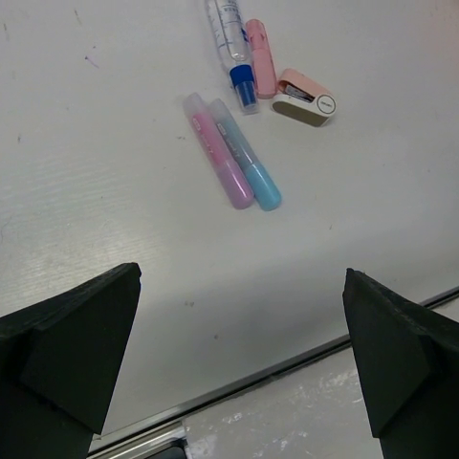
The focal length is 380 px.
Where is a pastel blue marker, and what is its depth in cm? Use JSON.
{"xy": [268, 195], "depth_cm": 36.4}
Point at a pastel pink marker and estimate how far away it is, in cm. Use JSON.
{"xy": [229, 174], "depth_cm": 35.7}
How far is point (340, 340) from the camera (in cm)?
38.1
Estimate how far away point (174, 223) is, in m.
0.353
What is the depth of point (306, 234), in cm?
38.5
